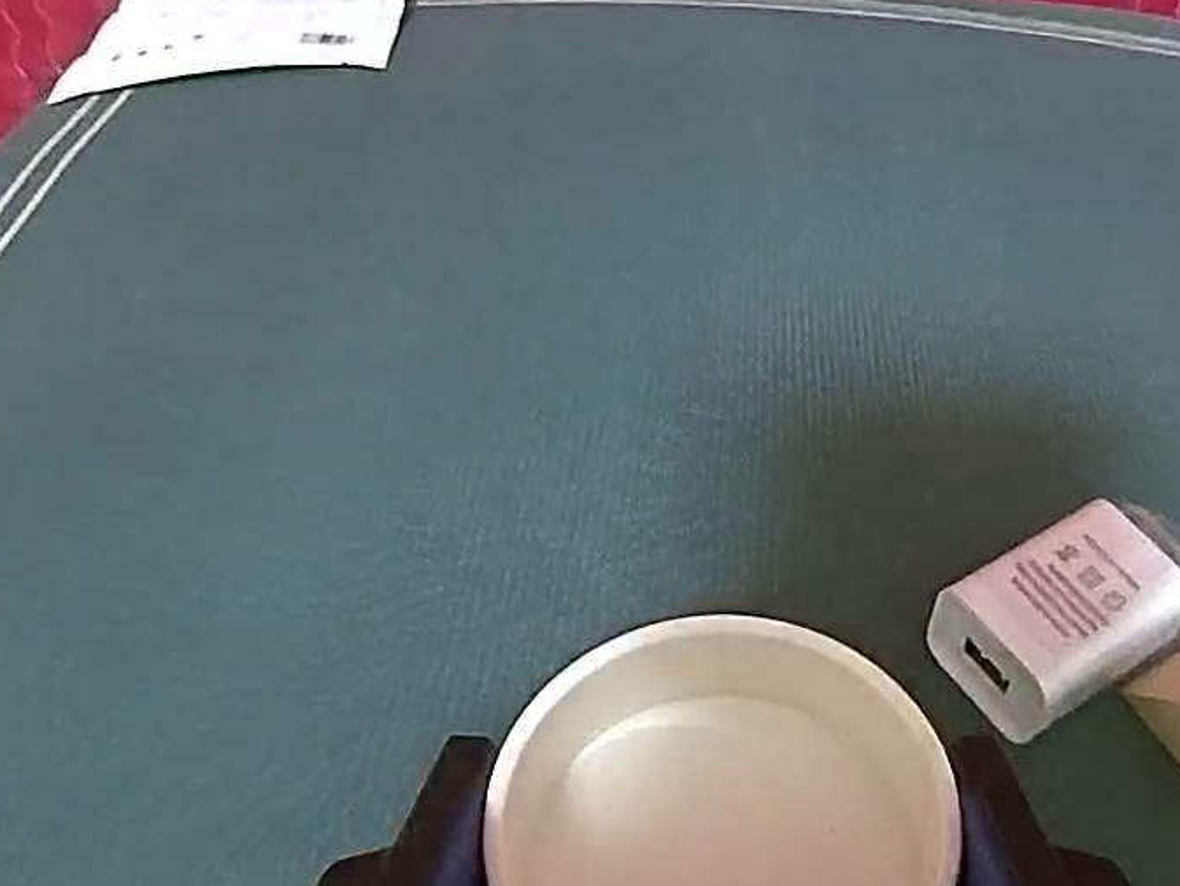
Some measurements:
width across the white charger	3.1 cm
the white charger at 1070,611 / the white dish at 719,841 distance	10.3 cm
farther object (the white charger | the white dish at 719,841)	the white charger
